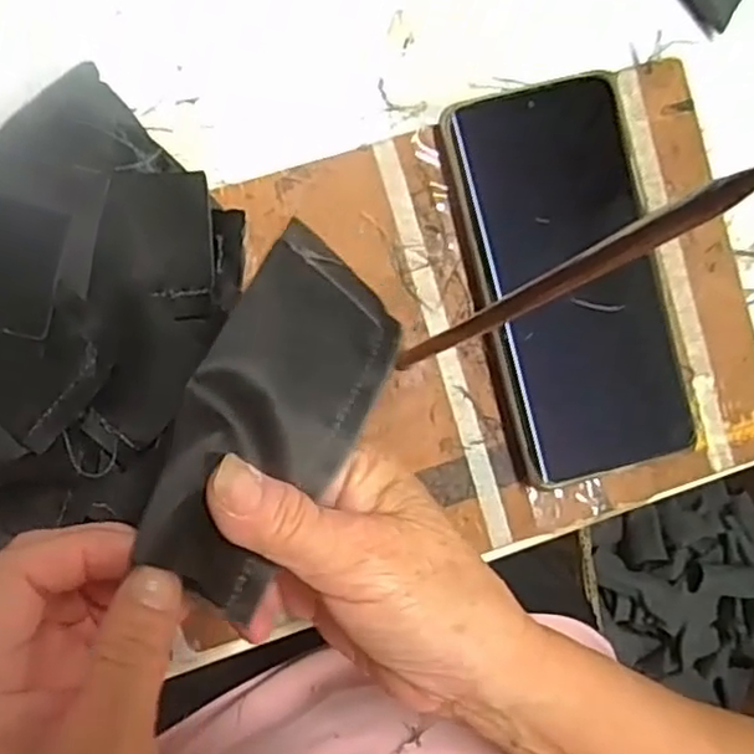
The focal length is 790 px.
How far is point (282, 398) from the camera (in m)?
0.231
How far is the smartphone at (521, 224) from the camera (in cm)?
32.6
